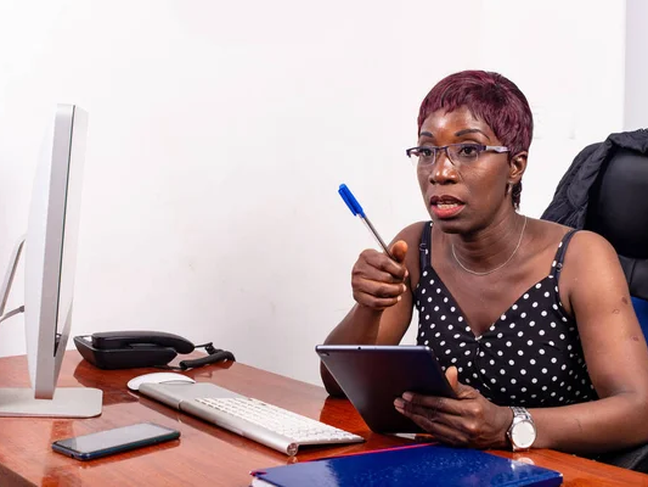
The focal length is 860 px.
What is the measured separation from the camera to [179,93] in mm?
2253

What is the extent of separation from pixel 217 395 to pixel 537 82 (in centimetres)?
190

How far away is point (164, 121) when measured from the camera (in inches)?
87.7

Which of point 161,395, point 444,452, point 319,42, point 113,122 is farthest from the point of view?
point 319,42

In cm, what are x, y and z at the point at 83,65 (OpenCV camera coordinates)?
(-58, -43, 208)

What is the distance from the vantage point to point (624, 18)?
2.71 metres

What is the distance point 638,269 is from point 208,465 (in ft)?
3.50

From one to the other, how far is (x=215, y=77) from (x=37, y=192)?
108cm

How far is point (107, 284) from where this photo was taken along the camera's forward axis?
216 cm

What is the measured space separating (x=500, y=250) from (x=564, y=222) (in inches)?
10.8

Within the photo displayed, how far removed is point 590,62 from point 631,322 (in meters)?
1.56

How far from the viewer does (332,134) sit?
2.58m

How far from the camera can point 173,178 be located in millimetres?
2253

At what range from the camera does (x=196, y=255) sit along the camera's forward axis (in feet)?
7.56

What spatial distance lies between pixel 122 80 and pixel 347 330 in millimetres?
942

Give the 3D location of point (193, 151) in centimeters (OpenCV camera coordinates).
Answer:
(-35, -24, 229)

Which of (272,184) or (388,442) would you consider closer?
(388,442)

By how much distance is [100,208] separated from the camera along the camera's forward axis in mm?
2135

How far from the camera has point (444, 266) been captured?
174 cm

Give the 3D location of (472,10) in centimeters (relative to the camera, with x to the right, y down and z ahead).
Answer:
(52, -82, 300)

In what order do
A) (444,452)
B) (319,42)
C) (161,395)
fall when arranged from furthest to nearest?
1. (319,42)
2. (161,395)
3. (444,452)

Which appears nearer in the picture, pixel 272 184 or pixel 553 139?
pixel 272 184

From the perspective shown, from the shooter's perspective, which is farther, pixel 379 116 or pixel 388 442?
pixel 379 116
